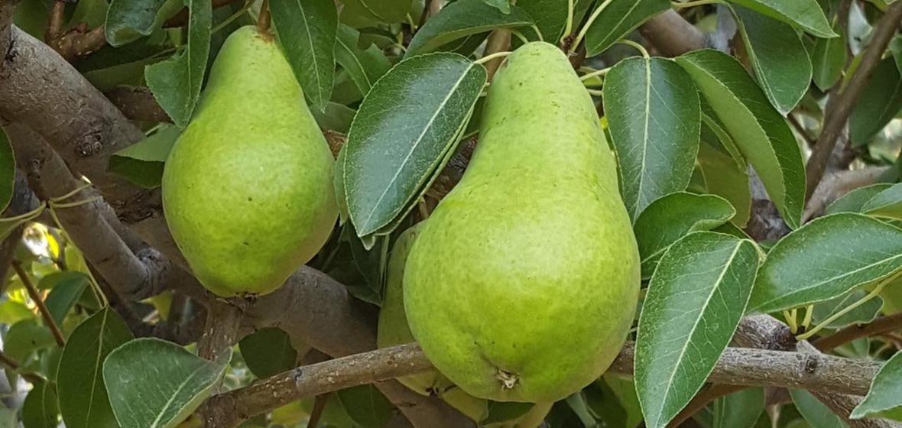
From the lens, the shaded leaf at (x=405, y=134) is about 516 mm away.
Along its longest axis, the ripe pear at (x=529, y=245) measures 109 mm.
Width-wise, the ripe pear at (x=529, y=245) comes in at 67 mm.
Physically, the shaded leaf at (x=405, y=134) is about 65 mm in length.
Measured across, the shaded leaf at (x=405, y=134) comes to 32 mm.
